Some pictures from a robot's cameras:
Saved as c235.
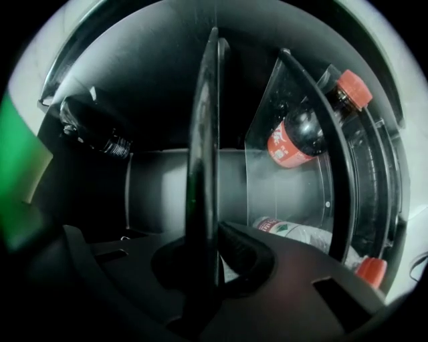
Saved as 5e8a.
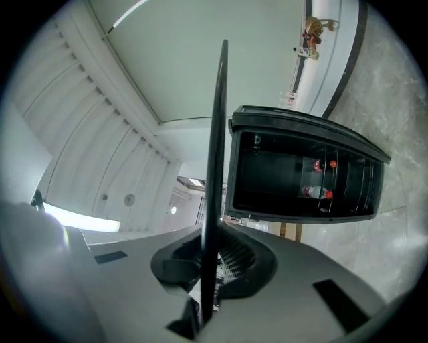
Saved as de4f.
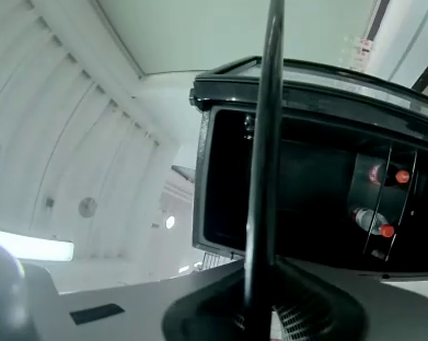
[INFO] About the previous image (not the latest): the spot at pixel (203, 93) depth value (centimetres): 125
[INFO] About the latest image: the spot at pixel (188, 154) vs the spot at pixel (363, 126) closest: spot at pixel (363, 126)
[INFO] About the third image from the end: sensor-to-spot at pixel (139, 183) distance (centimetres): 31
